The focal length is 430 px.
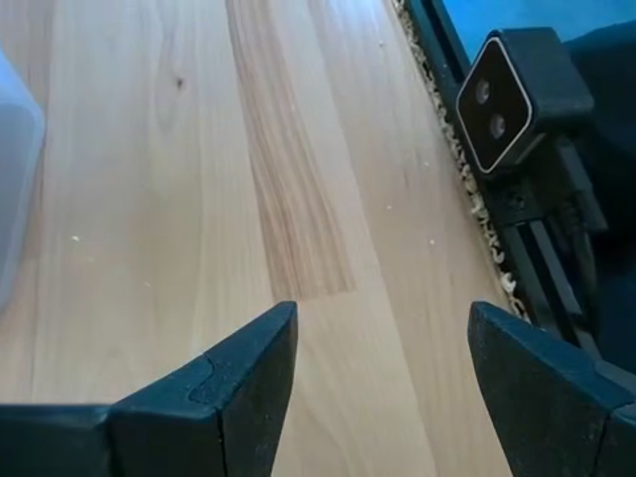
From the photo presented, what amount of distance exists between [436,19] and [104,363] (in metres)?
0.241

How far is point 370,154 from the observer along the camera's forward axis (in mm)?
209

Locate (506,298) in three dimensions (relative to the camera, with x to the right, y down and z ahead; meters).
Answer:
(0.081, 0.026, 0.179)

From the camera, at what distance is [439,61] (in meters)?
0.229

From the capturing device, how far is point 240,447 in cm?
6.7

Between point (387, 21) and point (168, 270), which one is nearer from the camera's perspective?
point (168, 270)

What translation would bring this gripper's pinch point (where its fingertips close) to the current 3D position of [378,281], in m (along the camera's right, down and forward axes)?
(0.010, -0.002, 0.073)

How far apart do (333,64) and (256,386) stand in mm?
201

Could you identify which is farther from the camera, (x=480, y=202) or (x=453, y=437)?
(x=480, y=202)

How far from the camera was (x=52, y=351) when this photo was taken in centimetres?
17.1

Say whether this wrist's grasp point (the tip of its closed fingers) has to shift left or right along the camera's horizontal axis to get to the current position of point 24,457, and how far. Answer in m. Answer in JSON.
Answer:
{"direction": "left", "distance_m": 0.042}

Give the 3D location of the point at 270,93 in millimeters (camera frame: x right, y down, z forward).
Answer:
(-24, -75, 224)

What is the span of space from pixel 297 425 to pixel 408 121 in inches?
6.01

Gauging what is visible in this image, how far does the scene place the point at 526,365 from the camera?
0.247ft

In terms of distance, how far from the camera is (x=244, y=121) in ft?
0.712

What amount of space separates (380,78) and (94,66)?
151 mm

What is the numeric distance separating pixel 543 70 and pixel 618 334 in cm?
11.2

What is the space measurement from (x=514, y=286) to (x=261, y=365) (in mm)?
142

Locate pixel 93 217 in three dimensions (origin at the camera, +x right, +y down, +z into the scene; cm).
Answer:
(-9.9, -0.9, 19.5)

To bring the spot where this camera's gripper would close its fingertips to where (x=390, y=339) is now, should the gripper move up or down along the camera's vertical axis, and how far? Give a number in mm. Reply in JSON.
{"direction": "down", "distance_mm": 21}

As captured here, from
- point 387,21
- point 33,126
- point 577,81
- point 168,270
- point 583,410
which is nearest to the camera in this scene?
point 583,410

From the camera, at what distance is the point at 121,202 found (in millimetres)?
198

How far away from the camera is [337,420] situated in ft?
0.519

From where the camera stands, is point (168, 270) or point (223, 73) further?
point (223, 73)

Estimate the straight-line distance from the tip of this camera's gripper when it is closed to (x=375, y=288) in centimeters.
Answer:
7.2

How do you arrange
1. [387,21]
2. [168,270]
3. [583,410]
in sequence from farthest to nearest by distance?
[387,21] > [168,270] > [583,410]

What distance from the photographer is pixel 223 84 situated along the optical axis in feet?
0.744
